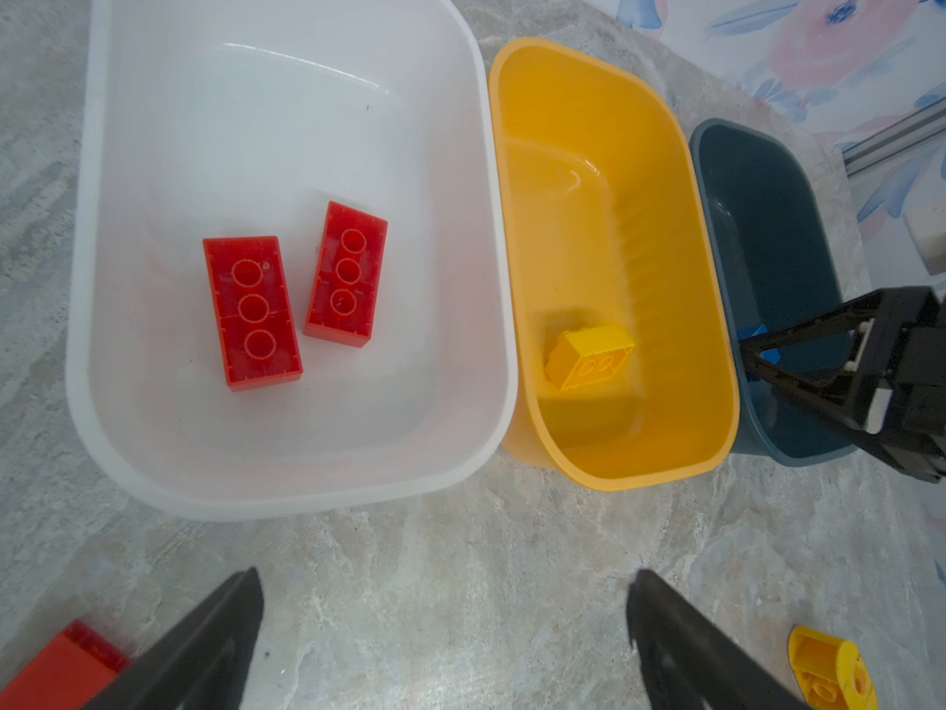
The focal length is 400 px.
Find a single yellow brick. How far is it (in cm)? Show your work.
Location: (592, 357)
Opposite edges: (545, 365), (634, 346)
Apparent size = √((634 − 545)² + (365 − 346)²) = 91 px
Real size ≈ 5.8 cm
Depth = focal length × real size / apparent size = 400 × 5.8 / 91 = 25.5 cm
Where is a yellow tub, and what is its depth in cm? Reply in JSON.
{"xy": [592, 154], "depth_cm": 31.3}
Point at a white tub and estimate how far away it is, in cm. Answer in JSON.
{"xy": [285, 123], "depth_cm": 22.7}
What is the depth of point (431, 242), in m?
0.247
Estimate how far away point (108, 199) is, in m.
0.137
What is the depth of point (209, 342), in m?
0.193
